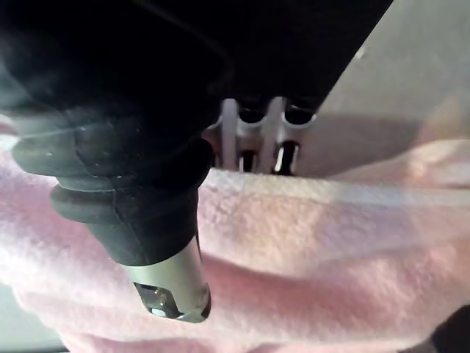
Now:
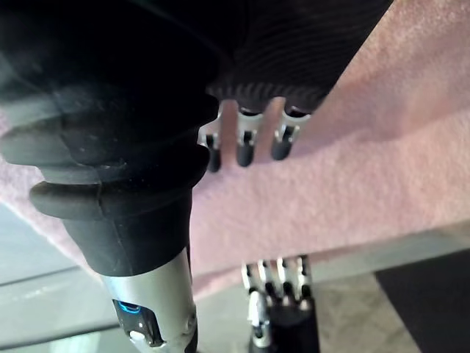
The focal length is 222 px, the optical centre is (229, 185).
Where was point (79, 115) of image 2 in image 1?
on the gripper
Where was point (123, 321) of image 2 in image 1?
on the gripper
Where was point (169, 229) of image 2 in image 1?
on the gripper
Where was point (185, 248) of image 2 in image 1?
on the gripper
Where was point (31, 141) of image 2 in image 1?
on the gripper
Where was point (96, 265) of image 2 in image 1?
on the gripper
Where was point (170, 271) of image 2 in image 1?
on the gripper
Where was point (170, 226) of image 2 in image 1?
on the gripper
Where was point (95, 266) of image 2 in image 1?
on the gripper
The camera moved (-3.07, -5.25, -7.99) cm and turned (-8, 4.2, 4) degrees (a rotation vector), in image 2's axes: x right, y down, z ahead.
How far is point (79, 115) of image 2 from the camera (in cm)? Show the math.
Match in image 1: it moves with the camera, so can't triangulate
Estimated depth ≈ 4.3 cm
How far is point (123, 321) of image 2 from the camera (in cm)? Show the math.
Match in image 1: it moves with the camera, so can't triangulate
Estimated depth ≈ 8.7 cm
